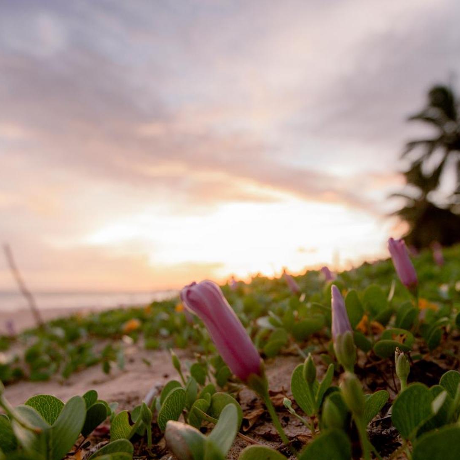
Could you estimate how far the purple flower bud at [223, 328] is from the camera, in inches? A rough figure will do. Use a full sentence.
From the viewpoint of this photo, the purple flower bud at [223, 328] is 8 in away.
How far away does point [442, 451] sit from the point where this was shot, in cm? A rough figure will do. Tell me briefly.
Along the camera's viewing axis, point [442, 451] is 16 cm out.
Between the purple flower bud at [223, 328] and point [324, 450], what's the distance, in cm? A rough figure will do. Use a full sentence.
The 3D distance between the purple flower bud at [223, 328] and point [324, 450] comes to 7 cm.
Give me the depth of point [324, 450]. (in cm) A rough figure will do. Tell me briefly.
The camera is separated from point [324, 450] by 15 cm.
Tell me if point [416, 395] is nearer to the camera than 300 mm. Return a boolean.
True
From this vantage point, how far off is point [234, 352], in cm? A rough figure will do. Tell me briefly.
The range from the camera to point [234, 352] is 20 cm.
